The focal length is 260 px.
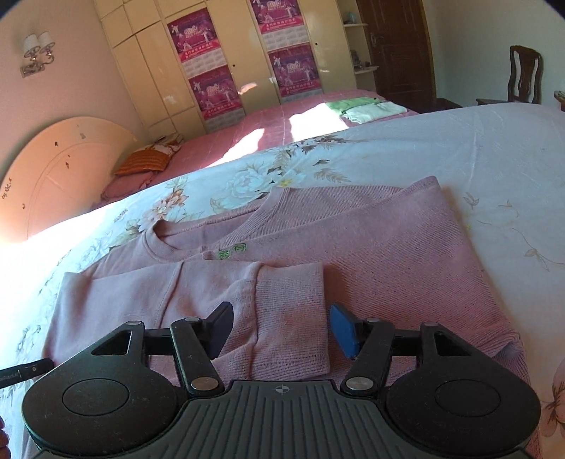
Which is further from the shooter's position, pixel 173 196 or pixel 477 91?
pixel 477 91

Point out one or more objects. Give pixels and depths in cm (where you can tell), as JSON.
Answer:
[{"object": "rounded headboard", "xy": [64, 170], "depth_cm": 111.4}, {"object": "sweater", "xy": [371, 240], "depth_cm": 21.9}, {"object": "wooden chair", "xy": [524, 74]}, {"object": "pink cover", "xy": [275, 124], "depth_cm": 137.8}, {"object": "striped pillow", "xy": [145, 162], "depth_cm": 153.1}]

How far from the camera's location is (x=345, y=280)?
7.84 inches

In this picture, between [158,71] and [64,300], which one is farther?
[158,71]

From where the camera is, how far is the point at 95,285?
11.54 inches

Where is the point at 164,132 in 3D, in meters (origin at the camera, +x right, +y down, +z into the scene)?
(-1.161, -1.089, 2.229)

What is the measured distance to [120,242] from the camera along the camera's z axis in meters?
0.36

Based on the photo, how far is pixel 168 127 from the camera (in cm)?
220.6

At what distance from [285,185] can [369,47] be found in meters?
2.88

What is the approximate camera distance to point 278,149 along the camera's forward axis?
1.408ft

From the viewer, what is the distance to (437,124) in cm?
35.4

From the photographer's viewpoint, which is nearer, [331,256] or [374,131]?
[331,256]

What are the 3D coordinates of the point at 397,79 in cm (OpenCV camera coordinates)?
(130.1, -187.8, 237.9)

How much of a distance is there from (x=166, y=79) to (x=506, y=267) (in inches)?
103.08

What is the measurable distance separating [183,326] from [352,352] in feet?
0.21

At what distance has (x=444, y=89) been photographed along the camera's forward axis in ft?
7.83

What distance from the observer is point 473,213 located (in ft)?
0.68

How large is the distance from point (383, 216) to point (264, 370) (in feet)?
0.56
